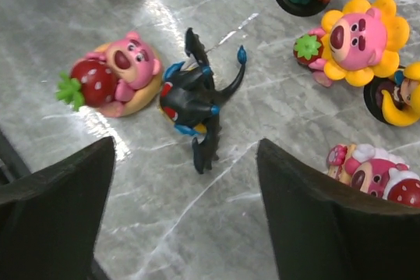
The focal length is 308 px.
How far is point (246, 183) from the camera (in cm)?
22.9
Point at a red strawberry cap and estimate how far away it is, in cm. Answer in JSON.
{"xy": [410, 194], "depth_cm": 16.0}
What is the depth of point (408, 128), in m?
0.231
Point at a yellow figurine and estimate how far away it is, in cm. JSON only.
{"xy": [414, 94], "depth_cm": 18.2}
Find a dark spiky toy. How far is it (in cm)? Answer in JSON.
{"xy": [193, 97], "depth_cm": 18.0}
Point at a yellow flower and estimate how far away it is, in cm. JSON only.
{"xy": [355, 39], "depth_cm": 18.8}
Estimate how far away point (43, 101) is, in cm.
23.8
